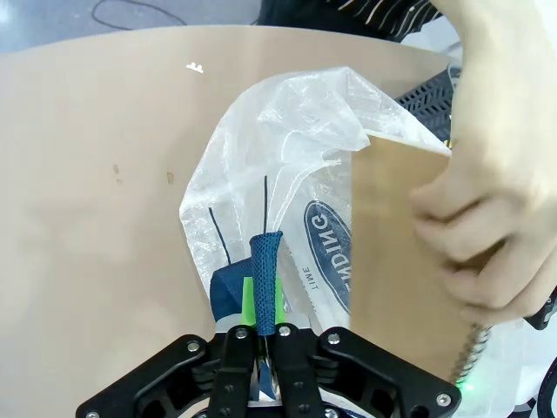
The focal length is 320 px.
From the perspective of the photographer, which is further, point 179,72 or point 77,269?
point 179,72

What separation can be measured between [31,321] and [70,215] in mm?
126

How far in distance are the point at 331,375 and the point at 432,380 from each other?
3.7cm

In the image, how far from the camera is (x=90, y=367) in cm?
27.5

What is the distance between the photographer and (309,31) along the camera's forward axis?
421 mm

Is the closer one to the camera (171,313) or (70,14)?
(171,313)

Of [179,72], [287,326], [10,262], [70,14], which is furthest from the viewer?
[70,14]

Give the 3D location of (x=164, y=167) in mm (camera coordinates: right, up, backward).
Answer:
(-117, 53, -328)

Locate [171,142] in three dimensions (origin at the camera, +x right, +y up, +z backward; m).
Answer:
(-0.111, 0.082, -0.333)

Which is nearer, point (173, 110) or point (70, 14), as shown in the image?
point (173, 110)

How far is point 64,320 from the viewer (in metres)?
0.270

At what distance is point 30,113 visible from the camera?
0.265 meters

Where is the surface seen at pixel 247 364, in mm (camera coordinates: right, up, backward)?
(-8, -46, -91)

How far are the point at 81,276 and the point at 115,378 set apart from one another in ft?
0.389

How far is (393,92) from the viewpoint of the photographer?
1.590ft

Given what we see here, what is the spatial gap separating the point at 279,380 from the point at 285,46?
428 mm

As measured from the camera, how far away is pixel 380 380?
84mm

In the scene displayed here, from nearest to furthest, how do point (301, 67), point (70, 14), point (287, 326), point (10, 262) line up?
point (287, 326) → point (10, 262) → point (301, 67) → point (70, 14)

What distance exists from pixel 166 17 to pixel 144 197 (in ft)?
4.306

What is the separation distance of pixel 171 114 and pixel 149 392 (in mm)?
314

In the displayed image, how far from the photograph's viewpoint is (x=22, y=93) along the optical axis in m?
0.258

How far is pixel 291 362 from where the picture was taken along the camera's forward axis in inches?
3.63

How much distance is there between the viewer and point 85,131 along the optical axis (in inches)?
11.53
